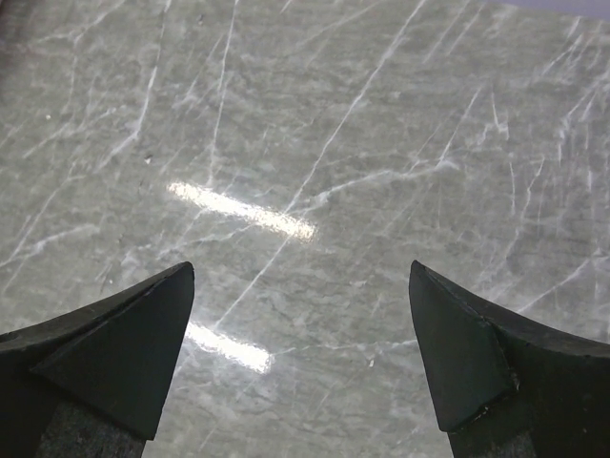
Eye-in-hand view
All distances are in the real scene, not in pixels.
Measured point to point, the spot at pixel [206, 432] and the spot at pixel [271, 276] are 0.19 m apart.
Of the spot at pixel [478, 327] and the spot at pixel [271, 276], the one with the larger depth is the spot at pixel [271, 276].
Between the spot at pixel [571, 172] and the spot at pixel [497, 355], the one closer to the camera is the spot at pixel [497, 355].
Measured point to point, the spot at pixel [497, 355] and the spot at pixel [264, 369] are 0.37 m apart.
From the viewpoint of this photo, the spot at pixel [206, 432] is 0.41 m away.
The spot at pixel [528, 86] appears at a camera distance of 0.40 m.
